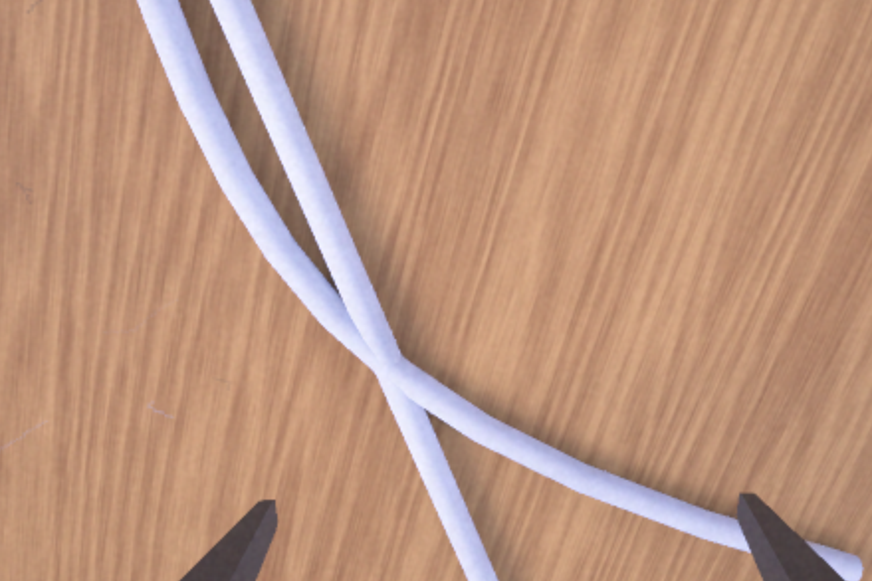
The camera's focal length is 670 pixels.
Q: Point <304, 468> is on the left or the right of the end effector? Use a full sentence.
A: To bring the tool in line with point <304, 468>, nudge it left.
